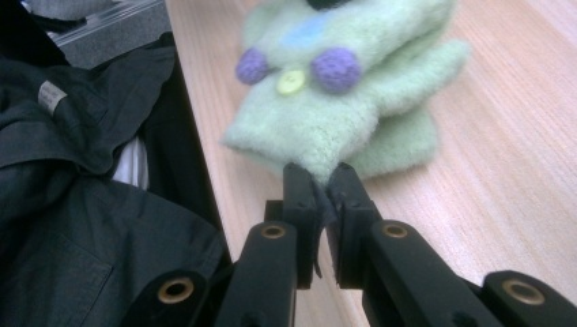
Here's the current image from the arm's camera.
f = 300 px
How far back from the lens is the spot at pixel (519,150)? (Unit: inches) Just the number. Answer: 5.1
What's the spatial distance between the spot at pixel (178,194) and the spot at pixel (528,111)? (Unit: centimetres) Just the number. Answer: 23.7
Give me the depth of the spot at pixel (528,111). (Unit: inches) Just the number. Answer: 5.4
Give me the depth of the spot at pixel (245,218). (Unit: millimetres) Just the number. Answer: 138
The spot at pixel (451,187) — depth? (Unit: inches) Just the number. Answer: 5.1
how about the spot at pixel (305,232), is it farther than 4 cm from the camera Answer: Yes.
